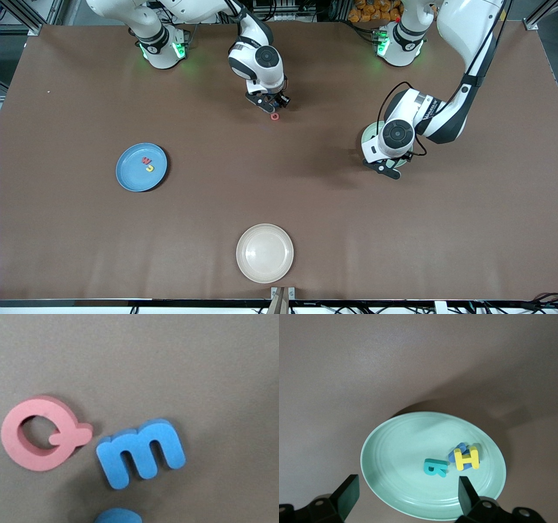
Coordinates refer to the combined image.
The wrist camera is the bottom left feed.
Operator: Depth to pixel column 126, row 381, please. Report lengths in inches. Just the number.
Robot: 5.9
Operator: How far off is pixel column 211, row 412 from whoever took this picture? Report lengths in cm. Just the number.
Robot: 15.5
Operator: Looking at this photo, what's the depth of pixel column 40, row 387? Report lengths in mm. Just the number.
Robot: 148
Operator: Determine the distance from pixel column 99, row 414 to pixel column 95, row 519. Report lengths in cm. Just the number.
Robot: 5.4
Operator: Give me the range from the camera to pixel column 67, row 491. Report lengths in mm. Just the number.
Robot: 161
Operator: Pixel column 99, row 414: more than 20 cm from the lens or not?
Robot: no
